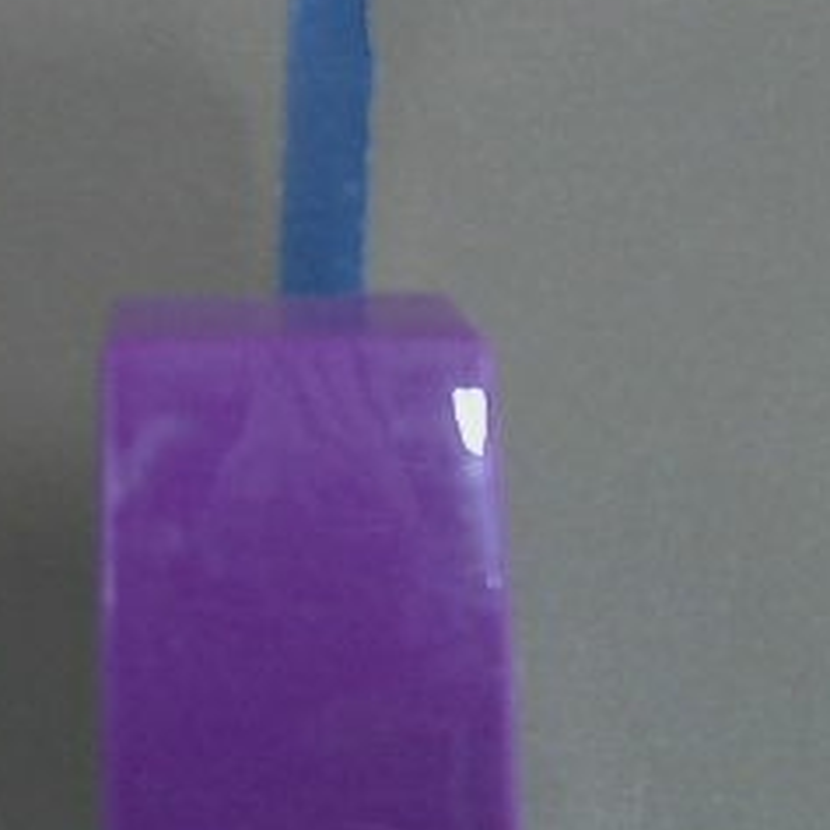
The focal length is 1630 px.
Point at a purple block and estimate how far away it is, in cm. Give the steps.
Position in the image: (309, 775)
Opposite edges: (107, 697), (510, 694)
Apparent size = sqrt((510 - 107)**2 + (697 - 694)**2) = 403 px
Physical size ~ 3.1 cm
Depth = focal length * physical size / apparent size = 1630 * 3.1 / 403 = 12.5 cm
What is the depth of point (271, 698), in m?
0.126
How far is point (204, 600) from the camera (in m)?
0.126
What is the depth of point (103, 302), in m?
0.181
